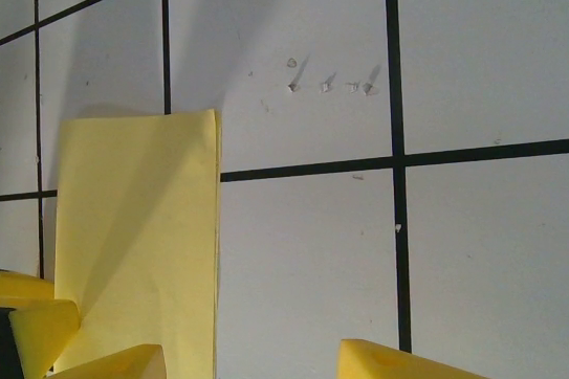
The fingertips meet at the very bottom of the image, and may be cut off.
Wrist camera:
In this picture, the paper located at (x=140, y=219) is left of the gripper or right? Return JSON.
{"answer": "left"}
How far is the paper located at (x=140, y=219) in front of your fingers, counting only the gripper's forward direction in cm? A rough figure will do. Return JSON.
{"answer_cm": 11}
